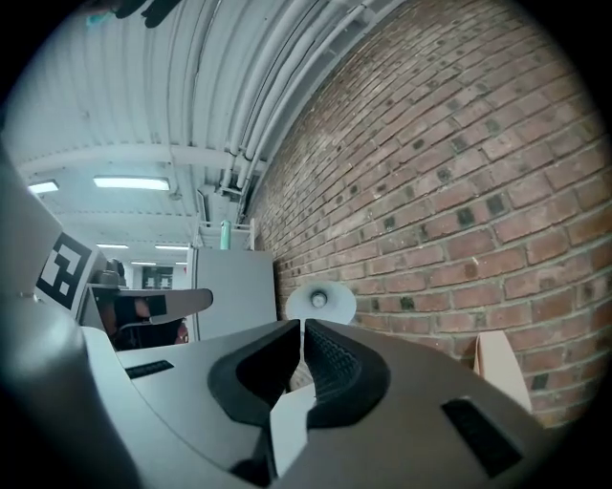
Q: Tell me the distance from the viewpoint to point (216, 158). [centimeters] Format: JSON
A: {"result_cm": 132.5}
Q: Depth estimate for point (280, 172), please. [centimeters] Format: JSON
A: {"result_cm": 114.9}
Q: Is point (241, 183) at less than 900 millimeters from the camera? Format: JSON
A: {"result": false}
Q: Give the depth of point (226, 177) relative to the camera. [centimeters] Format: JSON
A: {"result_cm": 143.5}
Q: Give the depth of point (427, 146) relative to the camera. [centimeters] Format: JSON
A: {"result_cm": 28.5}
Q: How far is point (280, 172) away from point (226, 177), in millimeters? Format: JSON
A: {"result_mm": 772}
